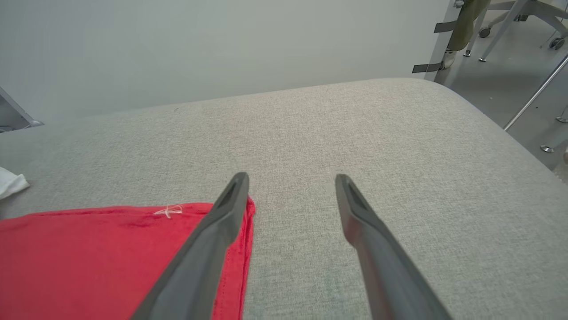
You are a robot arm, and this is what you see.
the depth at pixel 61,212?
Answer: In camera coordinates, pixel 61,212 has a depth of 21.1 centimetres.
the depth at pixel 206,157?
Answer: In camera coordinates, pixel 206,157 has a depth of 25.7 centimetres.
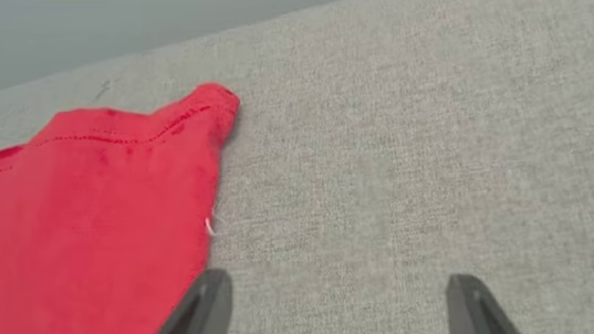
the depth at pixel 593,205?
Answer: In camera coordinates, pixel 593,205 has a depth of 19.3 centimetres.
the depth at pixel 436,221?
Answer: In camera coordinates, pixel 436,221 has a depth of 20.7 centimetres.
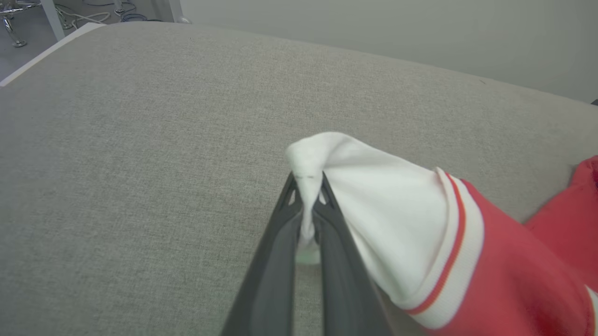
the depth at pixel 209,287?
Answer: In camera coordinates, pixel 209,287 has a depth of 14.1 centimetres.
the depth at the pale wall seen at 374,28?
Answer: In camera coordinates, the pale wall seen at 374,28 has a depth of 52.9 centimetres.
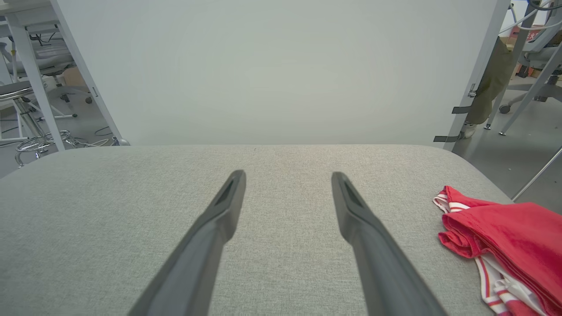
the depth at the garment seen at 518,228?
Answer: In camera coordinates, the garment seen at 518,228 has a depth of 24.2 centimetres.
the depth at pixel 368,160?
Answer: In camera coordinates, pixel 368,160 has a depth of 43.5 centimetres.
